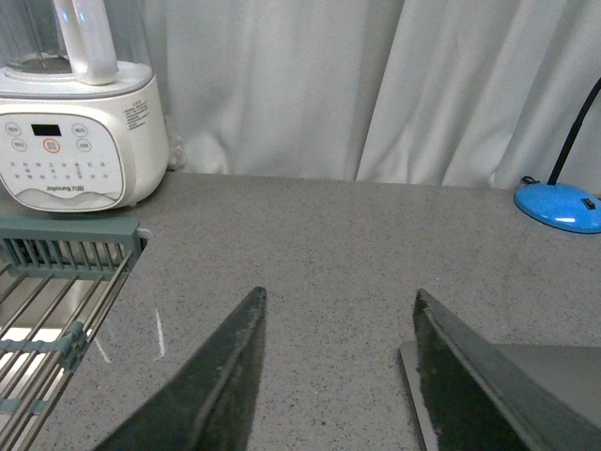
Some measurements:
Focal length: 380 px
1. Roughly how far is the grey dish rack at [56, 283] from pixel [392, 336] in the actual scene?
46.6 cm
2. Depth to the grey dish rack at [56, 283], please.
53.0 cm
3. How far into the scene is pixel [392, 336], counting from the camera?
38.0 cm
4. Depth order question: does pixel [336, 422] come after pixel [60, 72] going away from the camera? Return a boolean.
false
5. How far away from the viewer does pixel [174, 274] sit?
43.8 cm
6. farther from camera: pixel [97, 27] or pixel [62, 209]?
pixel [62, 209]
